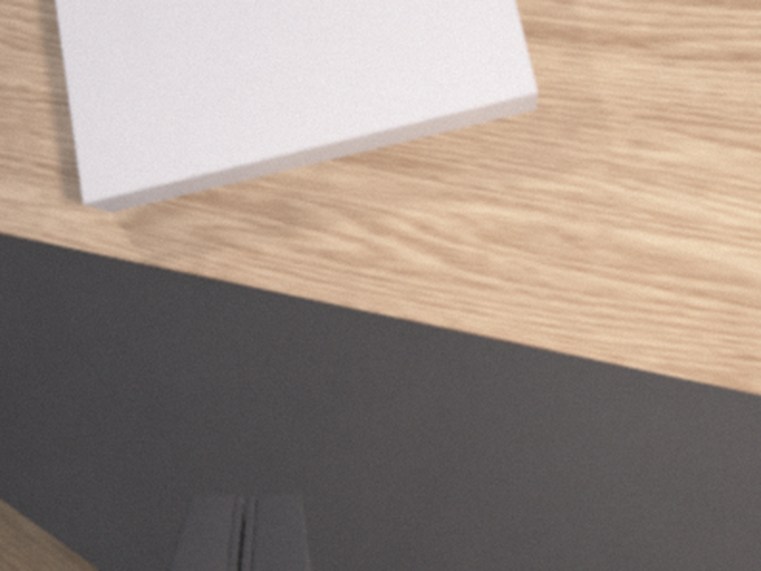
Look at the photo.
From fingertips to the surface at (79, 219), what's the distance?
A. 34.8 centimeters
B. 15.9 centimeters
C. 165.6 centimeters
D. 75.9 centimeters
A
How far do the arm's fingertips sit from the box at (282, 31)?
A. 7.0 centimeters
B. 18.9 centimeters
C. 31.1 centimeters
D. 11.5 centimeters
C
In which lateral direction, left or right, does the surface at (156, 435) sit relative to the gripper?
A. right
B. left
B
